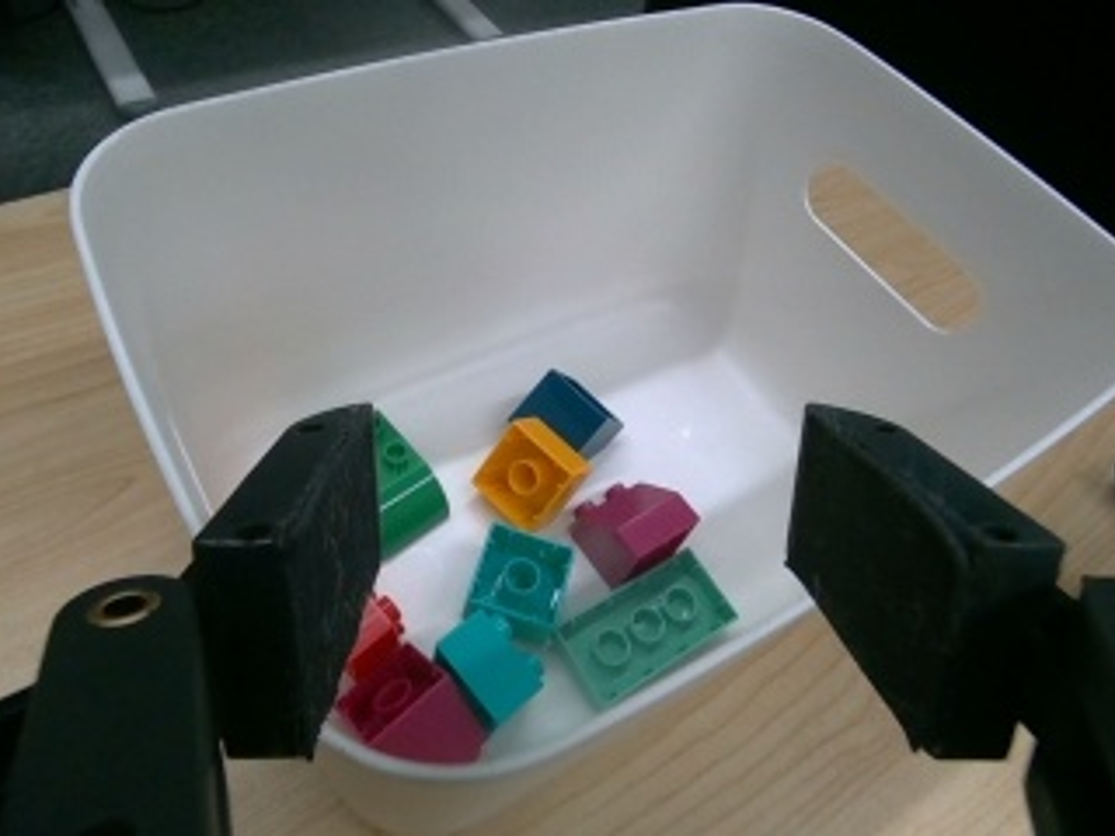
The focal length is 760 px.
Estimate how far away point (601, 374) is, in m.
0.35
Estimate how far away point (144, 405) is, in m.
0.14
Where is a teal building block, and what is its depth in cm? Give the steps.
Position in the image: (493, 670)
Endpoints: (455, 627), (521, 703)
Span in the image = sqrt((521 - 455)**2 + (703 - 627)**2) = 101 px
Physical span ~ 3.2 cm
Depth = focal length * physical span / span in the image = 760 * 3.2 / 101 = 24.1 cm
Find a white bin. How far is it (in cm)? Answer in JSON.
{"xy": [395, 235], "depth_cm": 26.5}
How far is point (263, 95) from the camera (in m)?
0.20
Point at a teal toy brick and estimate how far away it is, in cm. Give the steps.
Position in the image: (628, 639)
Endpoints: (577, 671), (712, 585)
Span in the image = sqrt((712 - 577)**2 + (671 - 585)**2) = 160 px
Physical span ~ 5.9 cm
Depth = focal length * physical span / span in the image = 760 * 5.9 / 160 = 28.0 cm
